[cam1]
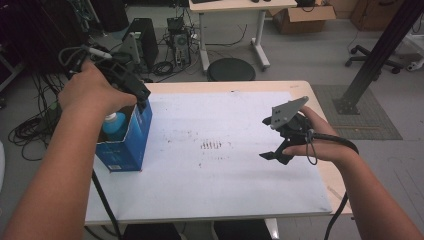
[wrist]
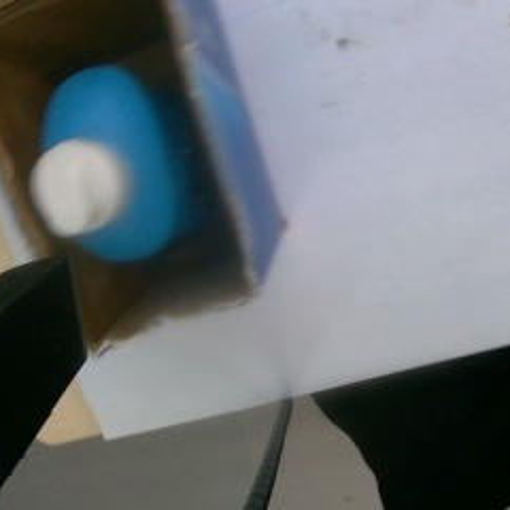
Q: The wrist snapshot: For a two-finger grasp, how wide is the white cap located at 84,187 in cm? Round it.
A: 3 cm
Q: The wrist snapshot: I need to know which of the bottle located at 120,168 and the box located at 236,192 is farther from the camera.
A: The box
